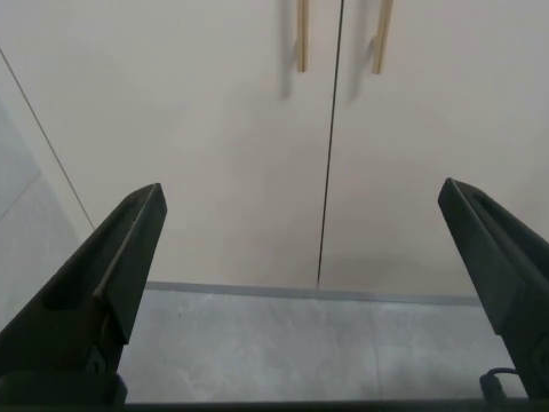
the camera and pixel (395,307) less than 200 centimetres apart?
yes
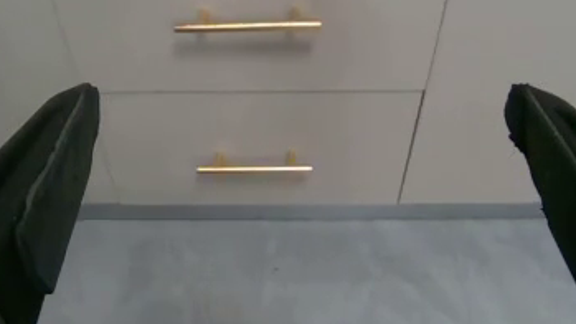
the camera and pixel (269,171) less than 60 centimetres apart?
no
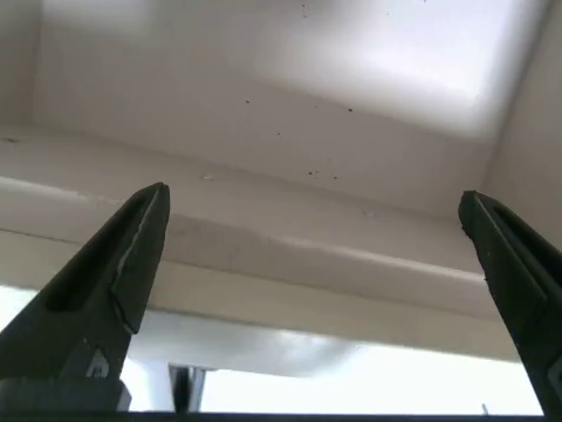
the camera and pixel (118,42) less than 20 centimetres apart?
no
